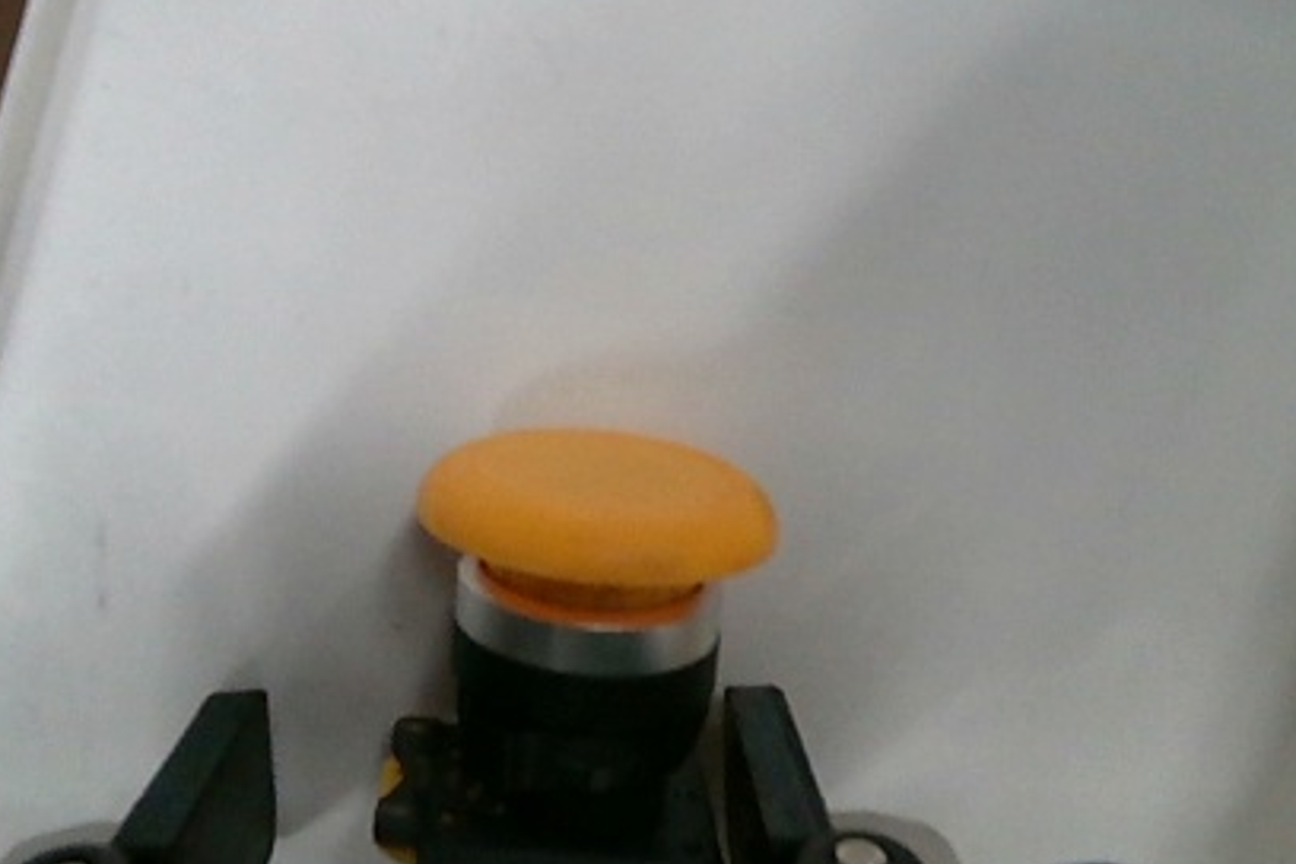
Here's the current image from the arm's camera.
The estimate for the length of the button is 0.037 m.
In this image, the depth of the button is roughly 0.123 m.
